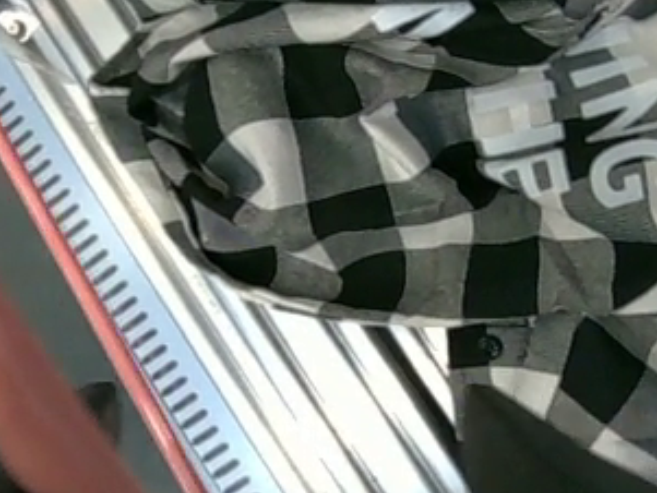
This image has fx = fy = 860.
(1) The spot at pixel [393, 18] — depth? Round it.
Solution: 34 centimeters.
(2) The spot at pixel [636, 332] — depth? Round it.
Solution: 39 centimeters.
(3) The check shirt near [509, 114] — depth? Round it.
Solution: 39 centimeters.
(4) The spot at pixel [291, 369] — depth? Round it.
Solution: 47 centimeters.
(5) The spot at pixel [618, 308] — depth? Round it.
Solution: 38 centimeters.
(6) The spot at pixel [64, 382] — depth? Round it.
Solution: 10 centimeters.
